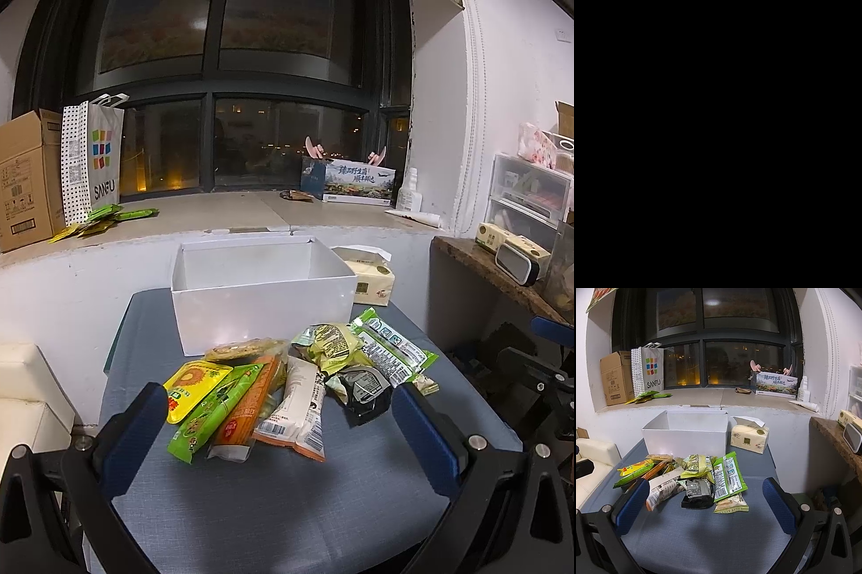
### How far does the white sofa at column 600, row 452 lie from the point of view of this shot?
about 713 mm

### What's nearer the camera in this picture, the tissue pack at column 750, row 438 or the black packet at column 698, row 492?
the black packet

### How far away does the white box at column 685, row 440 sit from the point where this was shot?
about 407 mm

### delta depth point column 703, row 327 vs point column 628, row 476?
about 580 mm

